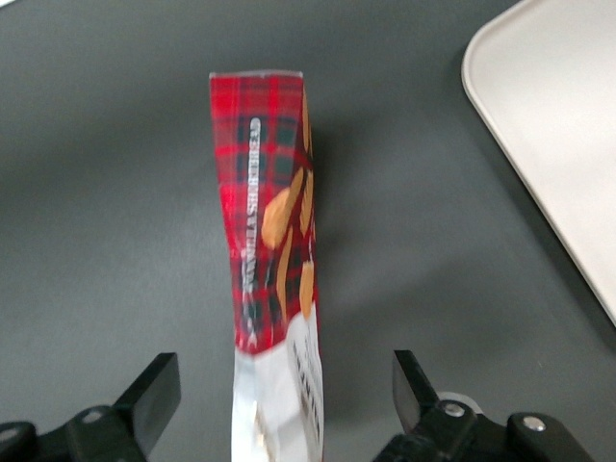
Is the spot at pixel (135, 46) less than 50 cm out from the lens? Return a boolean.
true
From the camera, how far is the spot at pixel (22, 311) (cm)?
26.1 cm
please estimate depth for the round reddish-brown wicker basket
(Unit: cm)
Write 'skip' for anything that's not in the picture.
skip
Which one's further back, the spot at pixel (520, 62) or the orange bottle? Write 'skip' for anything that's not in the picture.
skip
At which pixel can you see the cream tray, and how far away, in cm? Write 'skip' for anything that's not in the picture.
(558, 126), 26.1 cm
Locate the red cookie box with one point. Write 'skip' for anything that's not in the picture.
(274, 242)
